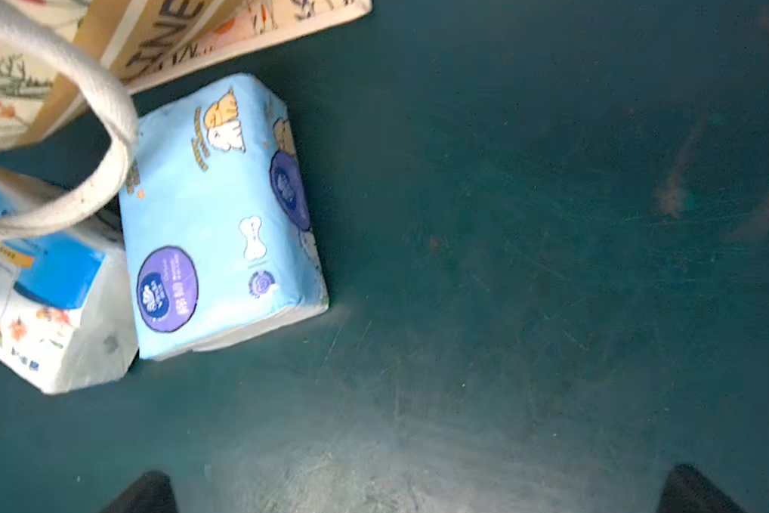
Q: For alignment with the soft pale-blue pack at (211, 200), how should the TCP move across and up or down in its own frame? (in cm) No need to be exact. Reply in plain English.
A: Move the gripper 11 cm to the left and 3 cm down.
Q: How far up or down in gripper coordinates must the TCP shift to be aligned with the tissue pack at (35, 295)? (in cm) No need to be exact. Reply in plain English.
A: The TCP, moving up or down in the tool frame to center on the tissue pack at (35, 295), needs to go 8 cm down.
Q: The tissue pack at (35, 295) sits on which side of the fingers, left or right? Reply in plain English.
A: It's left for the tissue pack at (35, 295).
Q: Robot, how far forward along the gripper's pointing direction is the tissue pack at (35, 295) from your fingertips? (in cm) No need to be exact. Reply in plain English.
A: Around 19 cm forward.
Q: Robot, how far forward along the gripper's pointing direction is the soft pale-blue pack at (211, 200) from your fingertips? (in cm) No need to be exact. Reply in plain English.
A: Something like 21 cm.
